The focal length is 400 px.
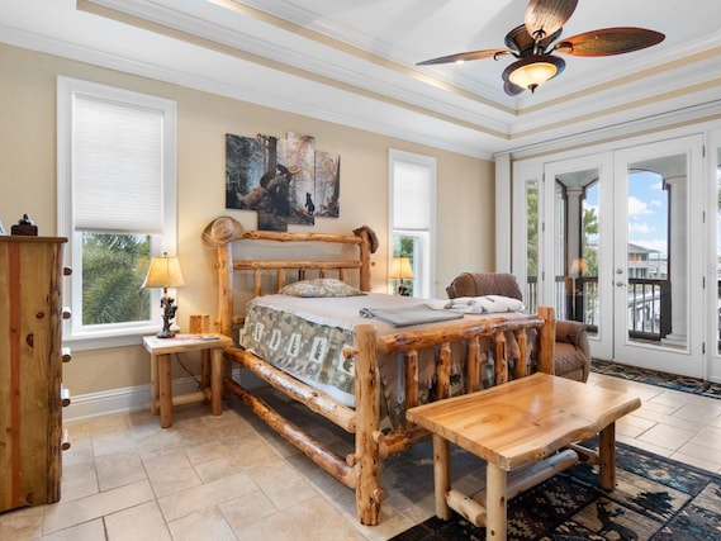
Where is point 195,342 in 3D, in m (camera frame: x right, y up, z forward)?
(-1.22, -0.54, 3.00)

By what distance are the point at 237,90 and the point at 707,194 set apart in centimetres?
473

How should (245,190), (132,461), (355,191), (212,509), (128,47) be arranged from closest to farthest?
(212,509) → (132,461) → (128,47) → (245,190) → (355,191)

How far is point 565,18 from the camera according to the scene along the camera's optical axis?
207 centimetres

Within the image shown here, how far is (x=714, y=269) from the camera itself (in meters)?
4.05

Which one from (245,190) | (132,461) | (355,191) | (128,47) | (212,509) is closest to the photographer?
(212,509)

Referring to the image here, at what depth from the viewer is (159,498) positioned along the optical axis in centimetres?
206

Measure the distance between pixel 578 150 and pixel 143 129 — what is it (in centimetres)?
486

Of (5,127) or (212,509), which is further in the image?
(5,127)

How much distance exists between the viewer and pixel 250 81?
3517 mm

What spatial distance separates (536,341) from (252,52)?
2.99 meters

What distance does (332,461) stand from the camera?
2.03 meters

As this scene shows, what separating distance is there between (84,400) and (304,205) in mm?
2455

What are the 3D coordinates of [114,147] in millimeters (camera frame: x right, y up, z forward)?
(-1897, 949, 3123)

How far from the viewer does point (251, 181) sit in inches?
148

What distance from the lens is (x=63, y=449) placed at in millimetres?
2048

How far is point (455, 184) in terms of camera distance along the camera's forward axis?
548 centimetres

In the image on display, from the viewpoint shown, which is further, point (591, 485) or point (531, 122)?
point (531, 122)

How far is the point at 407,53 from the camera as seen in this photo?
11.8 ft

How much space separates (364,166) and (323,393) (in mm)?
2989

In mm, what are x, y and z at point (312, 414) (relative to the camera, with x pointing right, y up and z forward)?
(-371, -1116, 3117)

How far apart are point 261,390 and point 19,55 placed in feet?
10.2

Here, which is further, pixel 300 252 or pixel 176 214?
pixel 300 252
